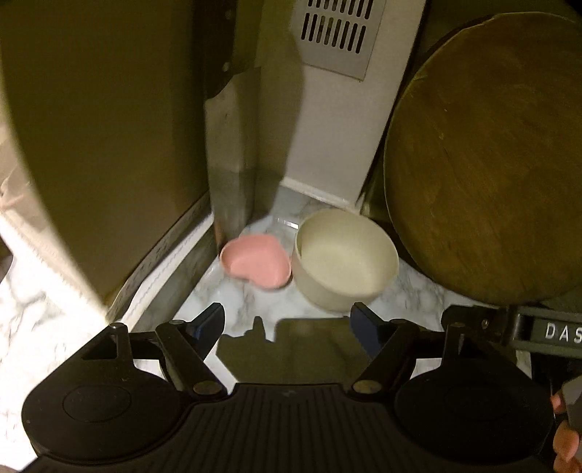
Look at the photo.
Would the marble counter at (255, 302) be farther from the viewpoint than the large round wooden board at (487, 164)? yes
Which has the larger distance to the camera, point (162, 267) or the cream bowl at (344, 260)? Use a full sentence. Between point (162, 267) and the cream bowl at (344, 260), the one lying at greater depth is the cream bowl at (344, 260).
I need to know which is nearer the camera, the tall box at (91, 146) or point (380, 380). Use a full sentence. Of the tall box at (91, 146) and point (380, 380), the camera is closer to point (380, 380).
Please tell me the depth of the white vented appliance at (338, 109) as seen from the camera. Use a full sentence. Looking through the camera, the white vented appliance at (338, 109) is about 25.7cm away.
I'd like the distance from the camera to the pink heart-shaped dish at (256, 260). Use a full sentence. Along the camera's viewing axis, the pink heart-shaped dish at (256, 260) is 31.8cm out.
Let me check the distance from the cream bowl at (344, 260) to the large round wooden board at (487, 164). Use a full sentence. In the real scene, the cream bowl at (344, 260) and the large round wooden board at (487, 164) are separated by 21.1cm, point to point.
